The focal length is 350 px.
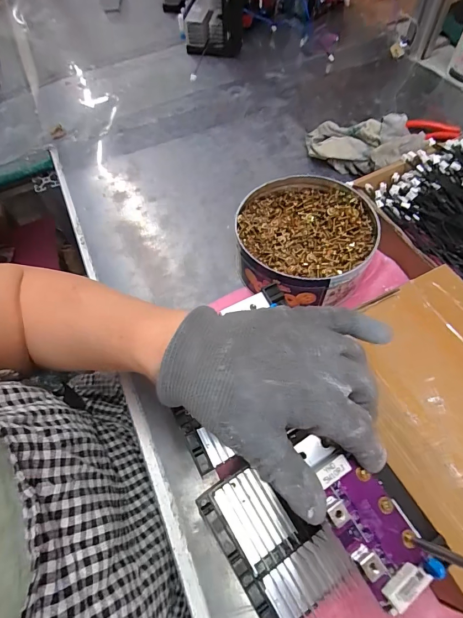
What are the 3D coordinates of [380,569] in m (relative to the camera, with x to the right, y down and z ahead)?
(0.079, 0.138, 0.187)

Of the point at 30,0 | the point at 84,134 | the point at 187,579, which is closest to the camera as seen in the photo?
the point at 187,579

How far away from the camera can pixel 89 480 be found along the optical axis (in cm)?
23.2

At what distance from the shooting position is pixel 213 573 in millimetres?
274

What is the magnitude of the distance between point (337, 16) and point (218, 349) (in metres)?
0.86

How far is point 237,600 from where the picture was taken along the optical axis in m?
0.27

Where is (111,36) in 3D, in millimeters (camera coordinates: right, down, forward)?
(-246, -559, 723)

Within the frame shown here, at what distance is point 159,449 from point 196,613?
122 millimetres

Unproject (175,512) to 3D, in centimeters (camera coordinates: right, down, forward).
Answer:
(-4.7, 17.0, 29.6)

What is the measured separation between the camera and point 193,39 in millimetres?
645

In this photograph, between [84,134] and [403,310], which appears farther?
[84,134]

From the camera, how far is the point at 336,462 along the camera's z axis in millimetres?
205

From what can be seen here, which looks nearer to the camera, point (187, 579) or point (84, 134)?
point (187, 579)

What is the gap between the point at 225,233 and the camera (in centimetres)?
44.6

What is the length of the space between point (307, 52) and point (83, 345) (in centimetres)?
68.0

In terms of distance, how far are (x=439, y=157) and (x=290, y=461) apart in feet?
1.37

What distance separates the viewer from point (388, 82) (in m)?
0.61

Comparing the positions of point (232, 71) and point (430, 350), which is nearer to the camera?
point (430, 350)

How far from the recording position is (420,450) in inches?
10.21

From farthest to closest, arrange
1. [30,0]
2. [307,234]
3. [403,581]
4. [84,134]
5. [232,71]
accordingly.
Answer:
[30,0] → [232,71] → [84,134] → [307,234] → [403,581]

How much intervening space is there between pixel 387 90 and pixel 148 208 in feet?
1.55

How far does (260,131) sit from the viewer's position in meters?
0.55

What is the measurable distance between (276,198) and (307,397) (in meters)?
0.30
